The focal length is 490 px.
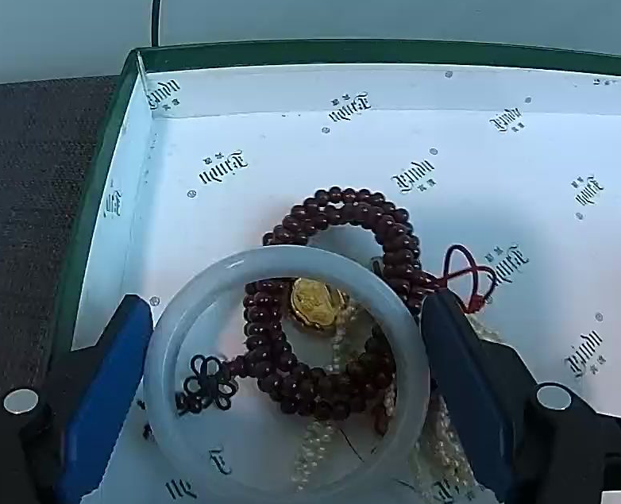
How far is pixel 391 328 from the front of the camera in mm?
118

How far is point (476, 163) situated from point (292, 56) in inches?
3.31

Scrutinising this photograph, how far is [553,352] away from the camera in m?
0.144

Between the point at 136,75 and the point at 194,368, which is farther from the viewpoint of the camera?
the point at 136,75

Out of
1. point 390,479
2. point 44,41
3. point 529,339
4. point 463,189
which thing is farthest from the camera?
point 44,41

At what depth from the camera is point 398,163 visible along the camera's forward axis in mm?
183

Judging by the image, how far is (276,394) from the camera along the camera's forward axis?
0.416ft

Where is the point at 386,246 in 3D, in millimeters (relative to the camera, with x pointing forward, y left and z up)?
(146, -23, 1)

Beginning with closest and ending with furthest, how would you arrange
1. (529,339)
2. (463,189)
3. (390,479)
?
(390,479), (529,339), (463,189)

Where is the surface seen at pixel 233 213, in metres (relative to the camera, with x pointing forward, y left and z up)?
(0.168, 0.027, 0.013)

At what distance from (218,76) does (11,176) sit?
0.320 feet

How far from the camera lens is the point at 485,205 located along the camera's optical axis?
175 millimetres

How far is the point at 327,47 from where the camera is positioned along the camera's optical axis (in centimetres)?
17.3

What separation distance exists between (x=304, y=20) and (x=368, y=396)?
19.2 centimetres

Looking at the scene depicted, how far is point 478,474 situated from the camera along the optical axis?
0.264ft

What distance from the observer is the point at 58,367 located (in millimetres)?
86

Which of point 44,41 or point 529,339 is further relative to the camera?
point 44,41

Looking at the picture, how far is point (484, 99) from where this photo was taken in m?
0.195

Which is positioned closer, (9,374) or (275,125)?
(9,374)

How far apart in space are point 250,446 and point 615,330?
12.7cm

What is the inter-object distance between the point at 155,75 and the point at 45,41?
0.114 m

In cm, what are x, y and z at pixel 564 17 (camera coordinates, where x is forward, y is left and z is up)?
(22.9, -14.9, 12.8)

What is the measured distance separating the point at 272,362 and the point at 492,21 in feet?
0.710
